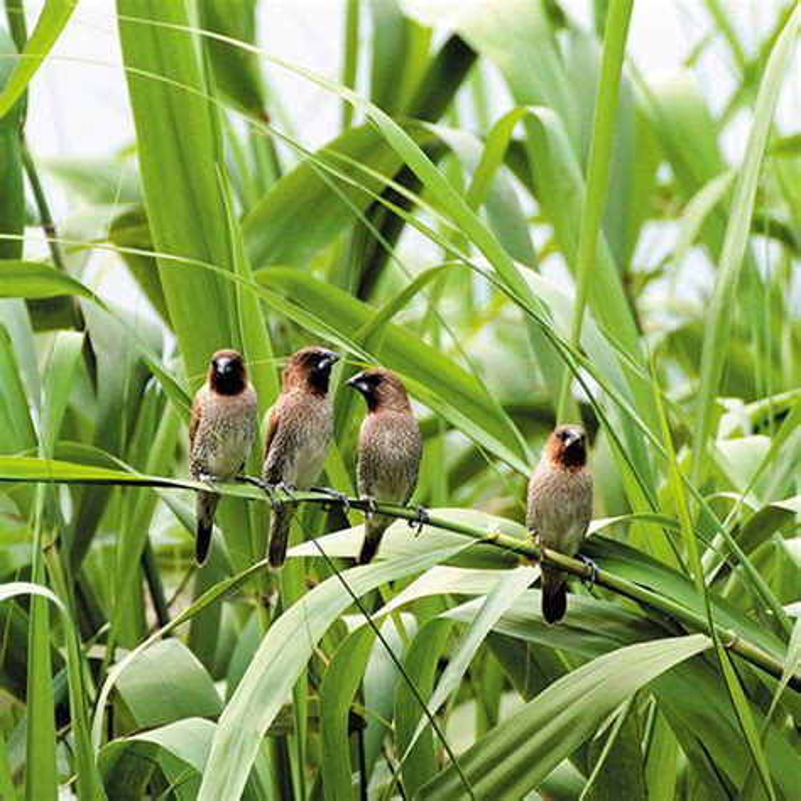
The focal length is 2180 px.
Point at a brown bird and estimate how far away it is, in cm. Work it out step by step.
Position in the image: (298, 438)
Endpoints: (272, 568), (315, 347)
Size in the image = sqrt((315 - 272)^2 + (568 - 347)^2) = 225 px
True size: about 10.5 cm
Depth = focal length * true size / size in the image = 2180 * 10.5 / 225 = 101.7 cm
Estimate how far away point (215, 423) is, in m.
1.00
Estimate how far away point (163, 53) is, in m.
1.23
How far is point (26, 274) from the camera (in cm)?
113.5
